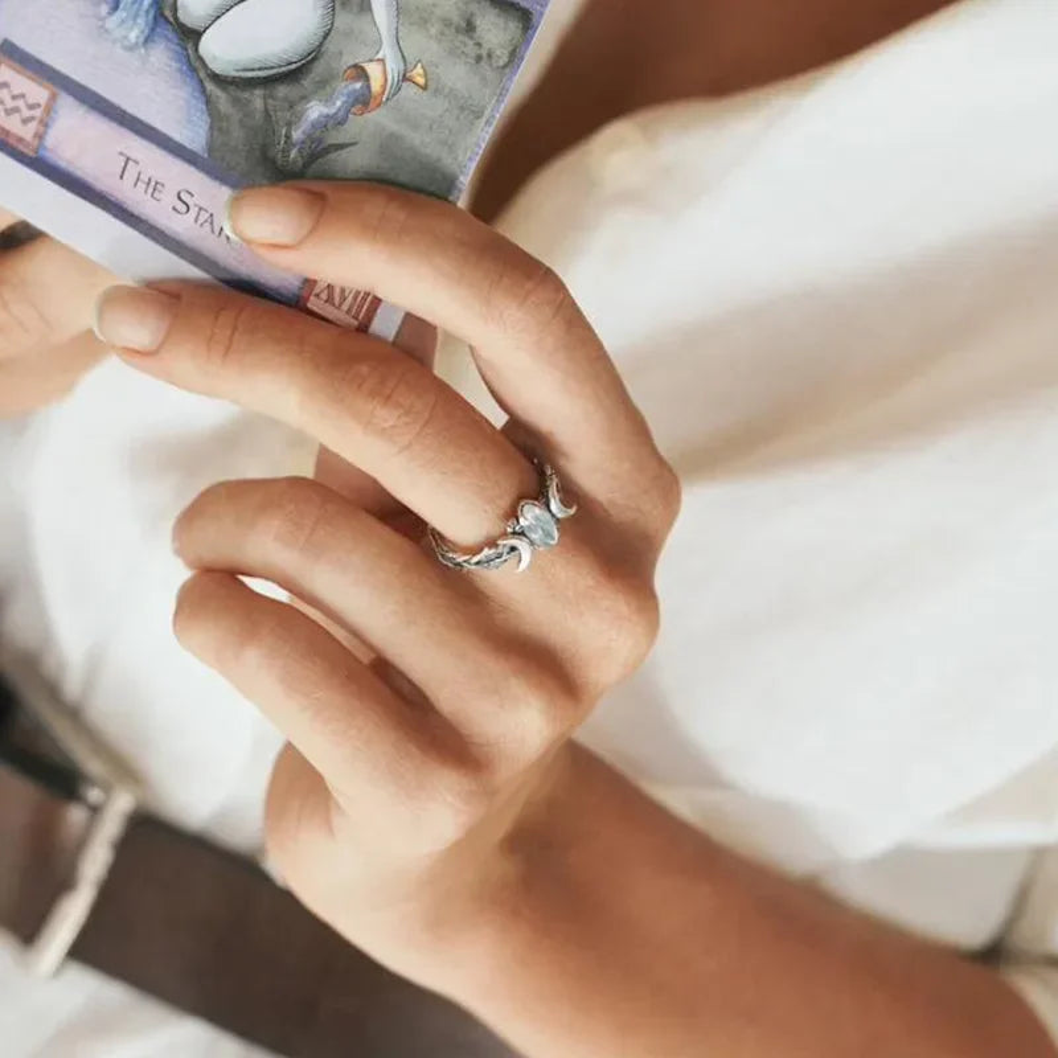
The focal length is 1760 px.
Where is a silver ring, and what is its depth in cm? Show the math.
Position in the image: (517, 532)
Endpoints: (452, 569), (575, 504)
Span in pixels = √((575 - 452)² + (569 - 504)²) = 139 px
Physical span ≈ 1.9 cm
Depth = focal length × physical span / span in pixels = 1760 × 1.9 / 139 = 24.1 cm
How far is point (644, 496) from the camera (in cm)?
25.4
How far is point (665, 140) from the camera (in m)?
0.30
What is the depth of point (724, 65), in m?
0.32
